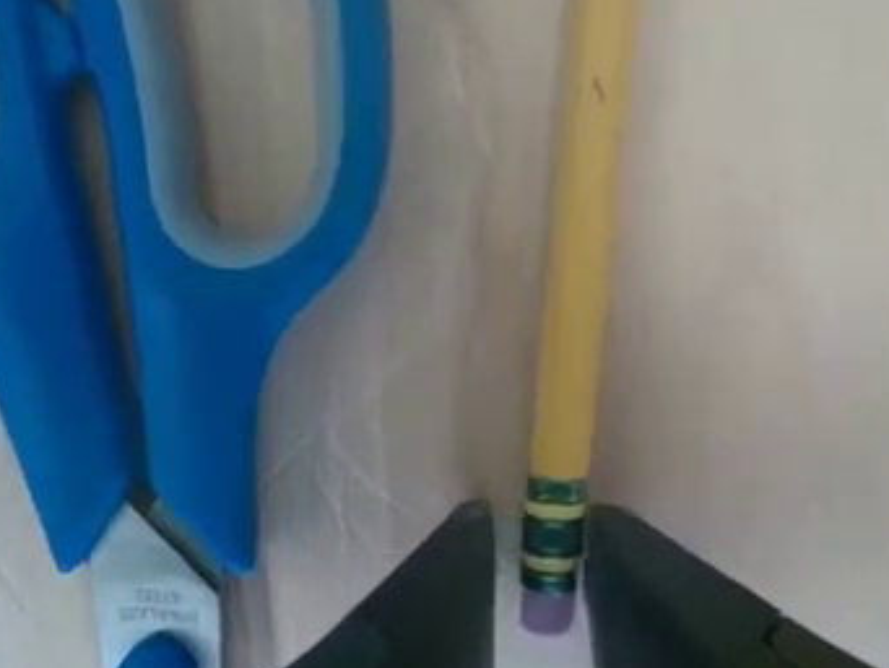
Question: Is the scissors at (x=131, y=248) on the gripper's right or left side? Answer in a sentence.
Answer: To reach the scissors at (x=131, y=248), the hand has to go left.

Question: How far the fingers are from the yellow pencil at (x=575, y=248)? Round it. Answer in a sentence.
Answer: The yellow pencil at (x=575, y=248) sits 4 centimeters from the gripper's fingertips.

